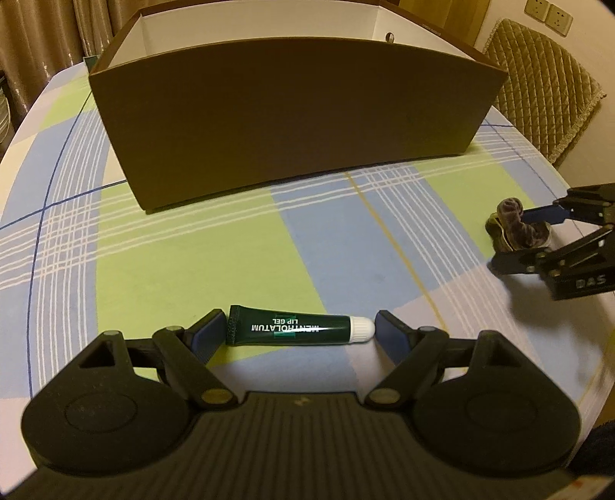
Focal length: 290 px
which one is more distant point (290, 298) or point (275, 380)
=> Point (290, 298).
What distance is the brown box at pixel (292, 119) from the camera at? Roughly is fine.
=> 179 millimetres.
Distance, point (528, 265) to the checked tablecloth at pixel (192, 250)? Roughly is fine.
=> 234 millimetres.
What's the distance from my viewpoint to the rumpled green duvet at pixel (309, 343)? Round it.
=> This image doesn't seem to have a rumpled green duvet in it.
is there a lip gel tube here
=> Yes.
What's the camera's distance to point (124, 238)? Roughly is fine.
=> 186 millimetres.
